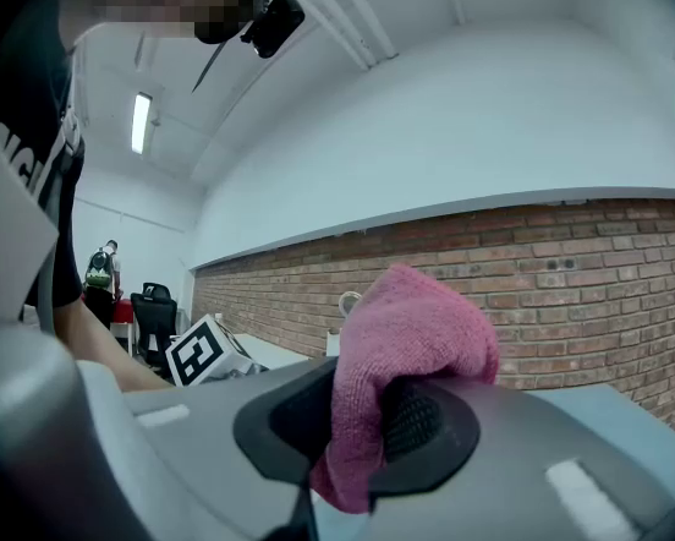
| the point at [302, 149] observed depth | 121.7 centimetres |
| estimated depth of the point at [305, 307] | 108.1 centimetres |
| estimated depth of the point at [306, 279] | 111.6 centimetres |
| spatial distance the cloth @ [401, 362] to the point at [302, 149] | 150.3 centimetres |
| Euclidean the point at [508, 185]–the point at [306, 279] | 107.1 centimetres |
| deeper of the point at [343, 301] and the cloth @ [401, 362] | the point at [343, 301] |
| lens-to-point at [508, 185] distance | 41.5 centimetres |
